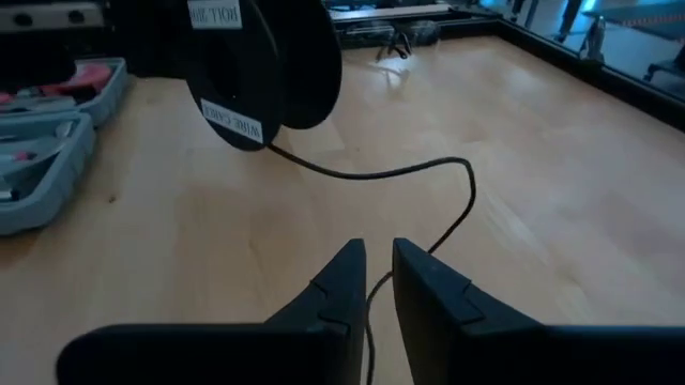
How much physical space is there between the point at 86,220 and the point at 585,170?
14.16 inches

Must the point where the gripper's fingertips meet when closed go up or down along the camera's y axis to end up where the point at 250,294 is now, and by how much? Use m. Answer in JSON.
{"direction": "down", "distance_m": 0.036}

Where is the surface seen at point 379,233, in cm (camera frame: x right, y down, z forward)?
(2.0, 2.5, 21.9)

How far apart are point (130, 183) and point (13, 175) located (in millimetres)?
65

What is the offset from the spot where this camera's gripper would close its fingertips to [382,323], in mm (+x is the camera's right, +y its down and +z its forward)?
(7, 47, 65)

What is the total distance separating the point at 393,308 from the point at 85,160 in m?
0.26

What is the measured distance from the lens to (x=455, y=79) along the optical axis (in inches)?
15.37

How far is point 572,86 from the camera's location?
37.8 cm

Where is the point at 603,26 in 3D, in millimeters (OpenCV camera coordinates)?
(295, -194, 399)

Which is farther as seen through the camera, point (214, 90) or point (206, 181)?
point (206, 181)

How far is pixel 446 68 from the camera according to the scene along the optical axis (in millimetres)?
414

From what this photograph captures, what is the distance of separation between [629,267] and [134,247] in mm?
293

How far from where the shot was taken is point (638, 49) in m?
2.71

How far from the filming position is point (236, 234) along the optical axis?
0.716 feet

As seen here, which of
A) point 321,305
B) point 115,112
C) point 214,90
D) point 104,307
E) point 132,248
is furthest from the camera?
point 115,112

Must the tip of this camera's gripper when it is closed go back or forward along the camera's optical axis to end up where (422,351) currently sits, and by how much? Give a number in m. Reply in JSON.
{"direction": "back", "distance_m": 0.032}

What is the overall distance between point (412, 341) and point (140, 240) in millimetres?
196

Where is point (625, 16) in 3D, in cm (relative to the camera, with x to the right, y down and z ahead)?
(259.2, -165.7, 321.9)

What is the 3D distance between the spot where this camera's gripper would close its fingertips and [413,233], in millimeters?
114

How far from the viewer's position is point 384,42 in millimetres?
447

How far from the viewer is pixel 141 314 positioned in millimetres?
178

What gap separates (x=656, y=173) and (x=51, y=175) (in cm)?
43.0

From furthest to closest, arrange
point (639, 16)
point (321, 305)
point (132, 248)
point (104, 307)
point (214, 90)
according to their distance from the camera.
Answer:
point (639, 16) > point (132, 248) > point (104, 307) > point (214, 90) > point (321, 305)

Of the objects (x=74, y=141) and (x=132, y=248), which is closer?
(x=132, y=248)

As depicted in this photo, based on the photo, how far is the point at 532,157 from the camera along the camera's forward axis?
28.0 cm

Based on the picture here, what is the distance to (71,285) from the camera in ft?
0.62

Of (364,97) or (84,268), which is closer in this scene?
(84,268)
